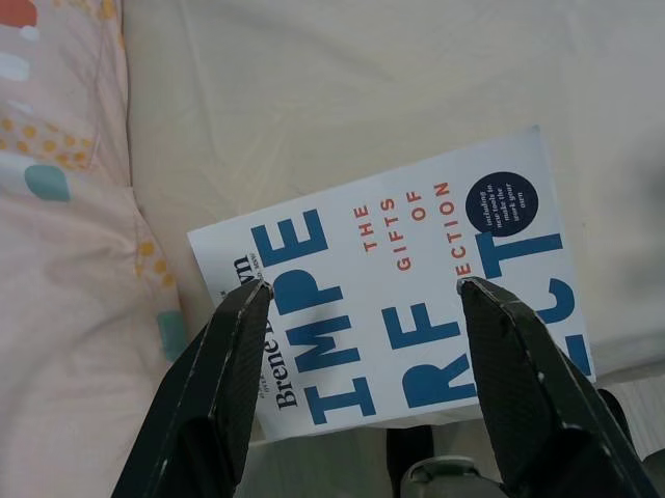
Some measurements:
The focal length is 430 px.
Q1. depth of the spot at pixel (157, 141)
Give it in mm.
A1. about 345 millimetres

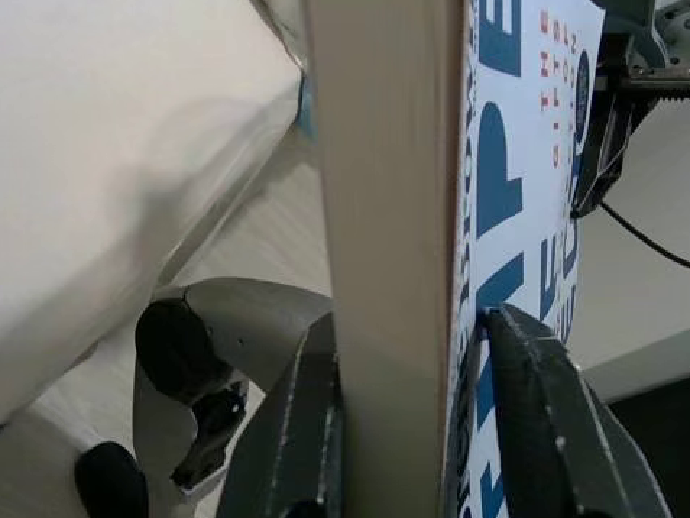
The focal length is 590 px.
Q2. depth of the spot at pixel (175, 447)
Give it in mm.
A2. about 531 millimetres

